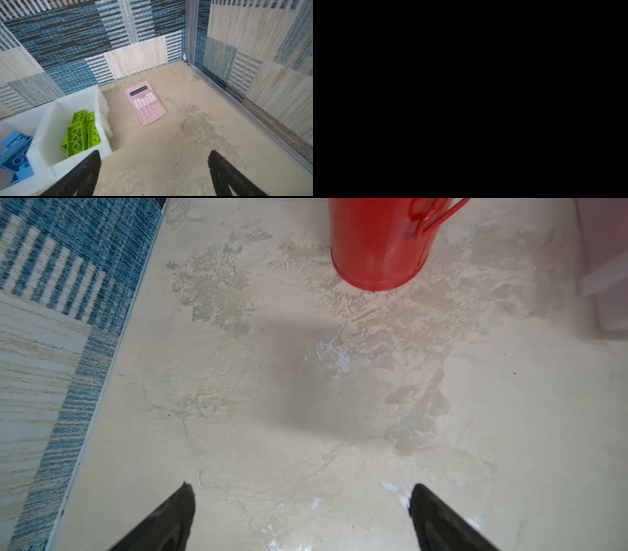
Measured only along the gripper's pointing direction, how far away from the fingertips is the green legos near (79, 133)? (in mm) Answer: about 121 mm
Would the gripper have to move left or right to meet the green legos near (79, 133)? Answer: left
